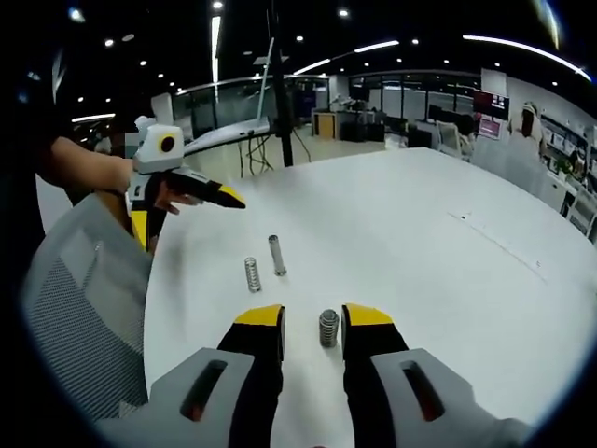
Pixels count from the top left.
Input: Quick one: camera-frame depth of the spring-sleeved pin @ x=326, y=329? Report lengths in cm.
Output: 14.3
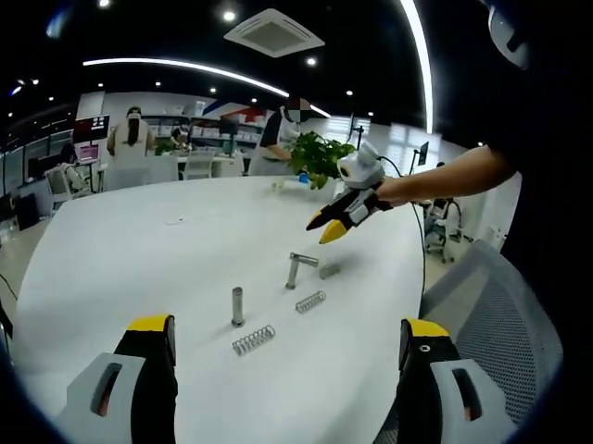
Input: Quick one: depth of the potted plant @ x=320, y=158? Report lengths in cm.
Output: 84.6
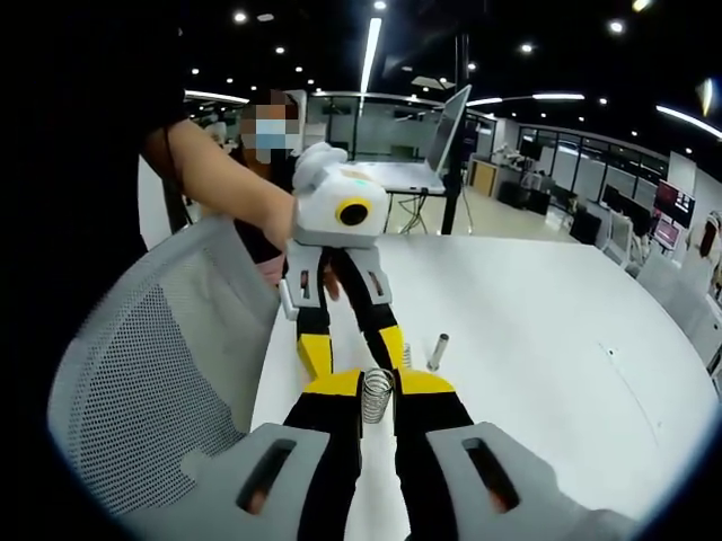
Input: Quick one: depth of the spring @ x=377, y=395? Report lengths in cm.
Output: 11.6
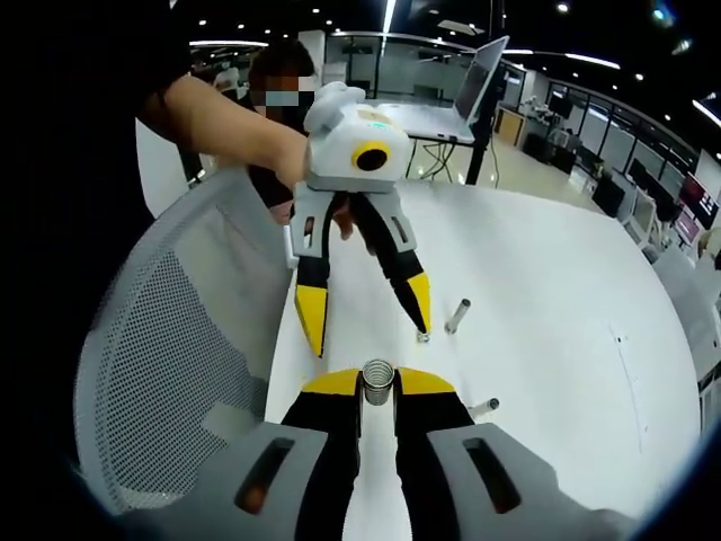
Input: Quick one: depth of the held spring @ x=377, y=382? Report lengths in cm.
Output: 11.1
